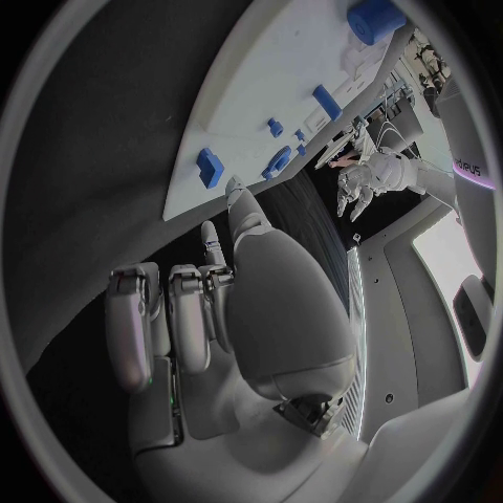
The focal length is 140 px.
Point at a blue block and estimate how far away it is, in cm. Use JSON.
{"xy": [210, 167], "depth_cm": 11.6}
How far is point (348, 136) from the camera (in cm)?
111.0
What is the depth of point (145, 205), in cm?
12.3
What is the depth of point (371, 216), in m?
2.212
